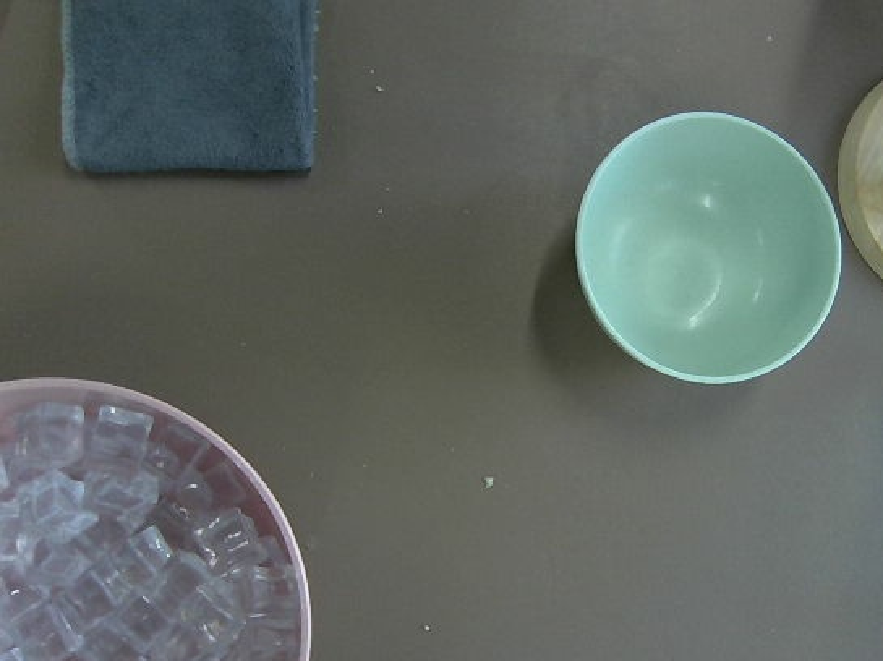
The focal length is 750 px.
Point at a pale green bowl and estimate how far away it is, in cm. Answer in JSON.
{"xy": [710, 247], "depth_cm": 41.2}
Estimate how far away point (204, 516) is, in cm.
33.3
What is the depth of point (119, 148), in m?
0.381
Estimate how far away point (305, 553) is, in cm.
38.9
